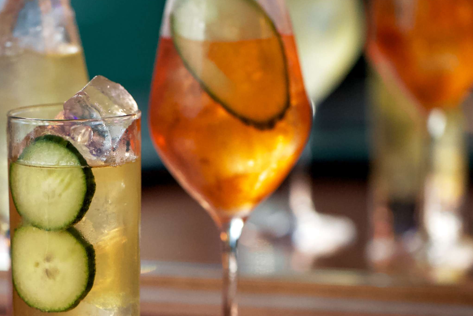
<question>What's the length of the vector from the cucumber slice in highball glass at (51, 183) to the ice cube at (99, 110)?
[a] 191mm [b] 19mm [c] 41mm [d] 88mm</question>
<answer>[c] 41mm</answer>
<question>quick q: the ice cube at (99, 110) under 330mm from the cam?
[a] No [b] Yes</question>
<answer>[a] No</answer>
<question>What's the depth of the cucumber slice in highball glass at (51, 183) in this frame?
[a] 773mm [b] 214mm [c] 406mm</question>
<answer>[a] 773mm</answer>
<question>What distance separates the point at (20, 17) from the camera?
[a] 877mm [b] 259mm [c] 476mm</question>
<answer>[a] 877mm</answer>
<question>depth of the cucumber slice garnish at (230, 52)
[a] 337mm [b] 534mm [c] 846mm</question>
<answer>[c] 846mm</answer>
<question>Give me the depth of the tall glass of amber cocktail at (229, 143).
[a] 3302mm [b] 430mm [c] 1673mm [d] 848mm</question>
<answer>[d] 848mm</answer>
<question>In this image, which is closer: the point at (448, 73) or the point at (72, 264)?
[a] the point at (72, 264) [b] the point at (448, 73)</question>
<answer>[a] the point at (72, 264)</answer>
